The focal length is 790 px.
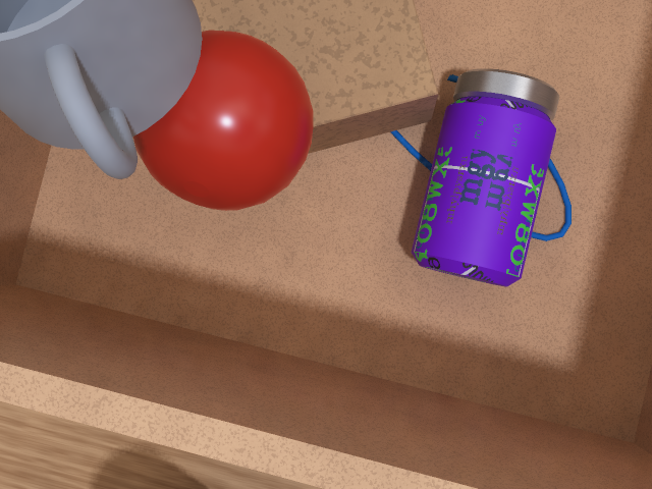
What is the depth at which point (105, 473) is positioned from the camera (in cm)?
47.4

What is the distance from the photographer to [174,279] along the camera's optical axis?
1.552 ft

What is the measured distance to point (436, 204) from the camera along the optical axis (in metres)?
0.41

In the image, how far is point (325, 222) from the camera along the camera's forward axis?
0.47 metres

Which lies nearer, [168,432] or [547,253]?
[168,432]

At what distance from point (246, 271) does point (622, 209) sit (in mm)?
222

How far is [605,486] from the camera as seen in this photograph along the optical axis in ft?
0.97

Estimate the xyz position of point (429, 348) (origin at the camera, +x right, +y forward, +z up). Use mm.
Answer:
(60, 460, -61)

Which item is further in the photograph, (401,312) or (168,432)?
(401,312)

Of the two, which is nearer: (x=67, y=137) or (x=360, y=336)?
(x=67, y=137)

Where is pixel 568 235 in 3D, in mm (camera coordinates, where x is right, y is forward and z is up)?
(141, 457, 5)

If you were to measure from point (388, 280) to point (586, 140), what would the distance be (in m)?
0.14

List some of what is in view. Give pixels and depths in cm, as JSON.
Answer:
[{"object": "jar", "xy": [487, 176], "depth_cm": 40.1}, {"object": "mug", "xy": [113, 61], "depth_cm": 27.6}]

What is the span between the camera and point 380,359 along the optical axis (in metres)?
0.46

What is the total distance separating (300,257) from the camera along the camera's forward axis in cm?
46.8

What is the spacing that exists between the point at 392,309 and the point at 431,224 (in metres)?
0.07

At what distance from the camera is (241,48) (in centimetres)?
33.1

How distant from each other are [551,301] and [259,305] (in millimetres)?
170
